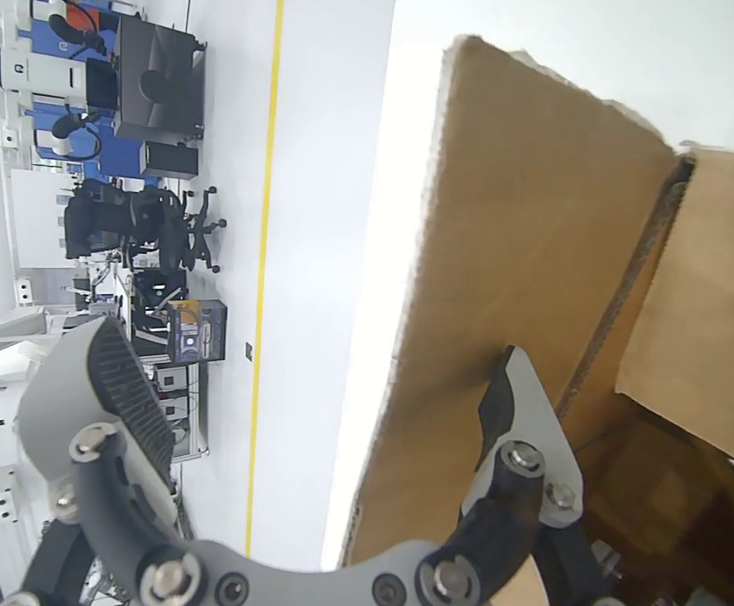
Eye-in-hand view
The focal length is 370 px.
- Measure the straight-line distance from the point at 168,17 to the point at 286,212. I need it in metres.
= 3.89
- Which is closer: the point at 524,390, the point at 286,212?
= point at 524,390
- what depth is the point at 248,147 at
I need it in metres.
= 2.40
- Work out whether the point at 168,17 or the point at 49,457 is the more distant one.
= point at 168,17
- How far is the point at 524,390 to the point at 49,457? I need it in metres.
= 0.12
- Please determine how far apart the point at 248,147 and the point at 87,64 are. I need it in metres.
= 1.81
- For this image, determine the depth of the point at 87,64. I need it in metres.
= 2.76
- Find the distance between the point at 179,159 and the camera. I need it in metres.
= 3.24
